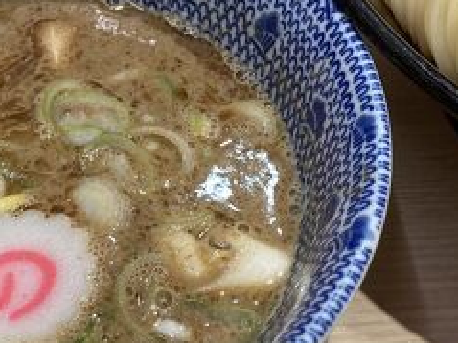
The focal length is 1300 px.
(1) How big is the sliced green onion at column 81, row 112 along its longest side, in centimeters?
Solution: 2.1cm
